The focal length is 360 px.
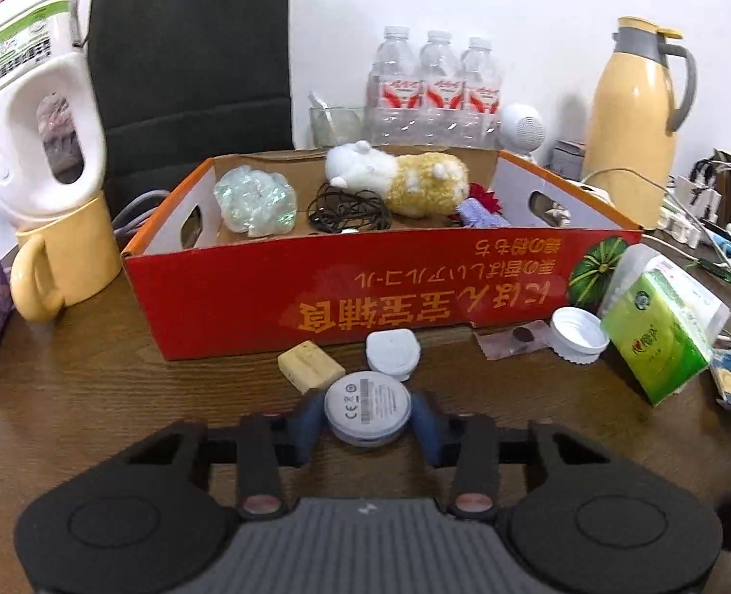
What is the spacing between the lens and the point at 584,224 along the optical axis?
0.260 m

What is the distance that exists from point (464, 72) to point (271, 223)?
0.361 metres

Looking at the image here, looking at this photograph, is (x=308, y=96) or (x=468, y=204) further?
(x=308, y=96)

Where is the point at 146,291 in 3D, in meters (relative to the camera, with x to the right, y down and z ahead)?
(-0.110, -0.004, 0.158)

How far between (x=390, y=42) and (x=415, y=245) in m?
0.388

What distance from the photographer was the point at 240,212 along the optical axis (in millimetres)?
292

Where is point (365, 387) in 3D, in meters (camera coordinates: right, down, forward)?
(0.000, 0.040, 0.157)

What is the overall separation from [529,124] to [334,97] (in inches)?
11.25

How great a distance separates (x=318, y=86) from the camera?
0.443 metres

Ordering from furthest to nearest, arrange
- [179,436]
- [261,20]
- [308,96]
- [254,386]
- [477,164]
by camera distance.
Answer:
[308,96] → [477,164] → [261,20] → [254,386] → [179,436]

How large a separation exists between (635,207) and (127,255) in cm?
54.9

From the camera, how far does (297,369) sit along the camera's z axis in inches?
6.95

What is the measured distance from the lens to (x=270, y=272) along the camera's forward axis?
167 millimetres

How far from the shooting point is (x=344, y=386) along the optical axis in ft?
0.521

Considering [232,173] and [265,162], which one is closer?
[232,173]

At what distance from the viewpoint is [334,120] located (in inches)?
17.99

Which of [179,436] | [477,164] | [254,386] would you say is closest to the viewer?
[179,436]

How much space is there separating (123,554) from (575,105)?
2.442 feet

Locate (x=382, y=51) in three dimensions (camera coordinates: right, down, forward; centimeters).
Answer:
(2.2, -33.3, 40.8)

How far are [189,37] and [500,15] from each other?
0.443m

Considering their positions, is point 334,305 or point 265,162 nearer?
point 334,305

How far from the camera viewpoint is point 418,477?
0.452 feet

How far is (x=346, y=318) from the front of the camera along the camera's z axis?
0.193 metres
